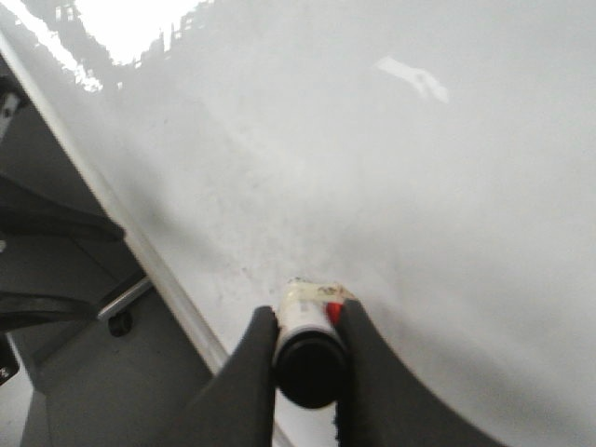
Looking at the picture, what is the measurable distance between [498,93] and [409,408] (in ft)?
0.462

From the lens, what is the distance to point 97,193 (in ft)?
1.378

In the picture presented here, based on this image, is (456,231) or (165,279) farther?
(165,279)

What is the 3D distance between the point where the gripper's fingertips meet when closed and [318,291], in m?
0.023

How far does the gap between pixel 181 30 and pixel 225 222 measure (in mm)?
133

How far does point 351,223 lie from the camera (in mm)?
226

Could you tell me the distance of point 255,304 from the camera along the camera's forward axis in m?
0.283

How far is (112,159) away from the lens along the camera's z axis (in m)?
0.403

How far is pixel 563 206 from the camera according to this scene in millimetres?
163

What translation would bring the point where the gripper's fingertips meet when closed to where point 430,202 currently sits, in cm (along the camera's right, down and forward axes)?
(5.5, -3.7, 7.9)

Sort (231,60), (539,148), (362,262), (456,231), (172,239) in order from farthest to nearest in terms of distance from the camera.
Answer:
(172,239) > (231,60) > (362,262) > (456,231) > (539,148)

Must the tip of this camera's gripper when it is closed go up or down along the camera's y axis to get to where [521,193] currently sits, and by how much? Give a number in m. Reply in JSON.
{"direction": "up", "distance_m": 0.040}

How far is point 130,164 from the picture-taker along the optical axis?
38.0cm

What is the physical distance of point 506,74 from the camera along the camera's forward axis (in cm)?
17.1

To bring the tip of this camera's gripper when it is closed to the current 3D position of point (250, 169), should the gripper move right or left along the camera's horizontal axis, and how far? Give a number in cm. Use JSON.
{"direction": "left", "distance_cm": 3.1}

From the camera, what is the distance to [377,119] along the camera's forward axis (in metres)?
0.209

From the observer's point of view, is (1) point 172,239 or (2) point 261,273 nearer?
(2) point 261,273

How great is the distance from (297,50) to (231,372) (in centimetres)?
19.3

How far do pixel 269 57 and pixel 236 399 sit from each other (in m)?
0.215

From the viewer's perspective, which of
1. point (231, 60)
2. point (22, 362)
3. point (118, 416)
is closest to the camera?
point (231, 60)

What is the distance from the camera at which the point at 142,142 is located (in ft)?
1.188

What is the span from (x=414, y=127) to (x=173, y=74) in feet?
0.638

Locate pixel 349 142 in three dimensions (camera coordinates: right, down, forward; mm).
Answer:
(23, -35, 220)

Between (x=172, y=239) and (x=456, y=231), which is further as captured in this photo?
(x=172, y=239)

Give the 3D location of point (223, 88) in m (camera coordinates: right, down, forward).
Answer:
(-0.049, -0.078, 0.284)

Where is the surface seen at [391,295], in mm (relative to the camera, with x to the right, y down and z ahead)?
(42, 39, 215)

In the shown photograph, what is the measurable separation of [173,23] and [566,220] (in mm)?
270
